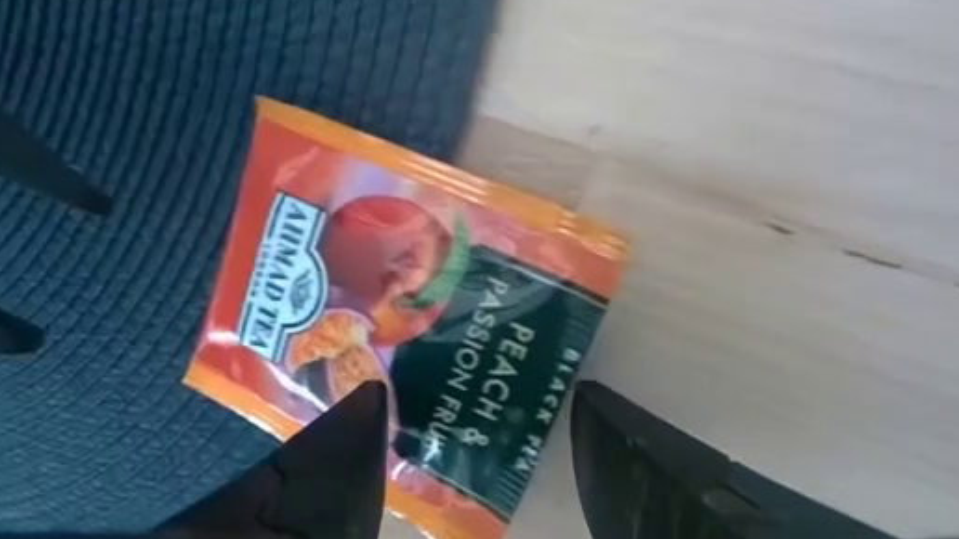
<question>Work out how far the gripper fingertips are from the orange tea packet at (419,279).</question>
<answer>~3 cm</answer>
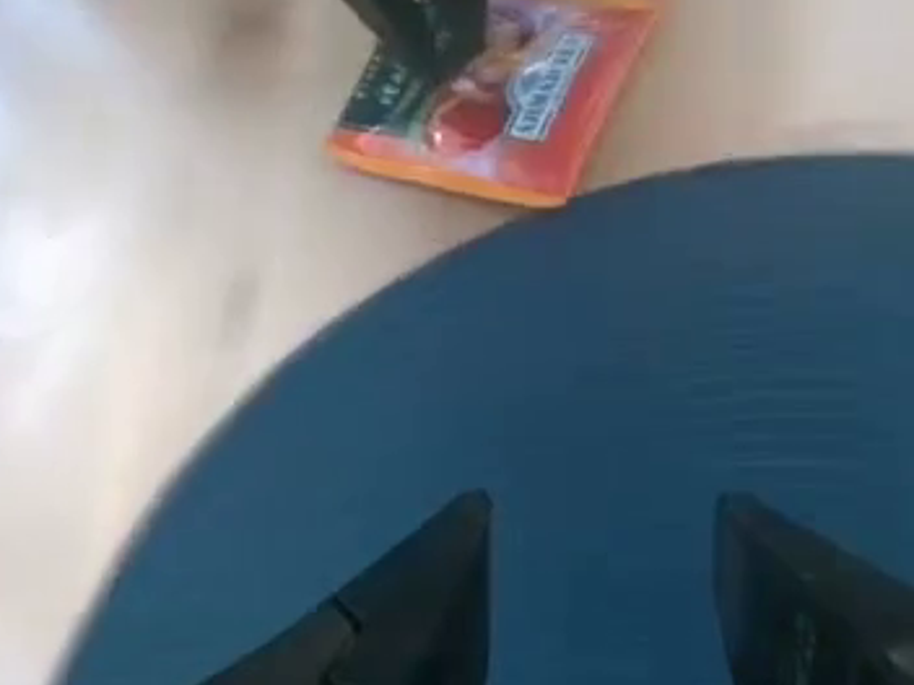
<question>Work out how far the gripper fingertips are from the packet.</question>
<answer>~14 cm</answer>
